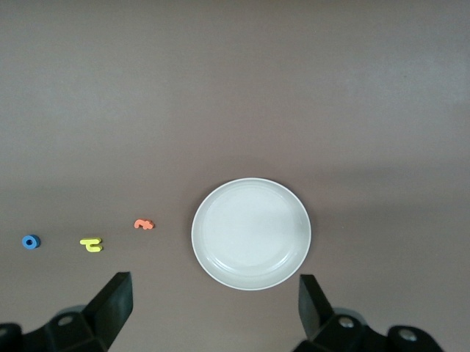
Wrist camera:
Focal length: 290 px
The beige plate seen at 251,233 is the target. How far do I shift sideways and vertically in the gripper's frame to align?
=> right 3.9 cm; down 7.5 cm
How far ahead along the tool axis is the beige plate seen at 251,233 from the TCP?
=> approx. 32.0 cm
